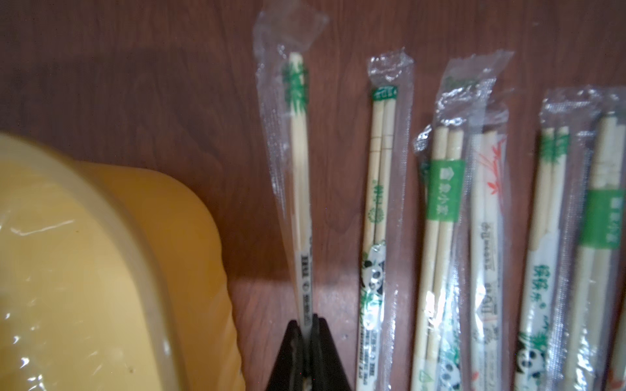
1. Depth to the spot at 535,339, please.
Approx. 119 mm.
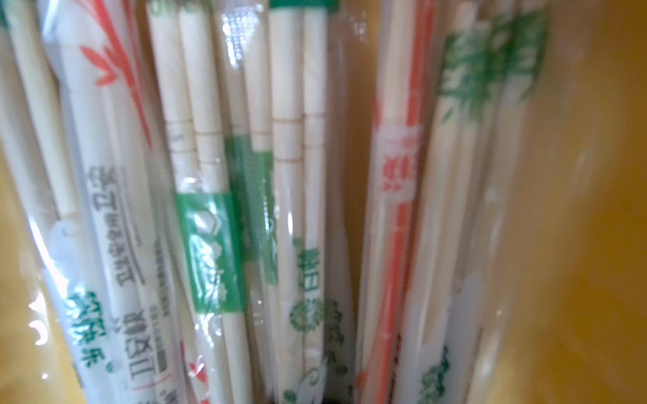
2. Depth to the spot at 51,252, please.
Approx. 62 mm.
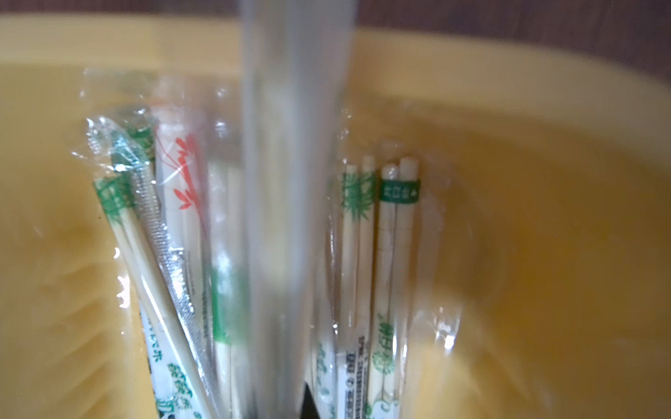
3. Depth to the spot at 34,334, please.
Approx. 93 mm.
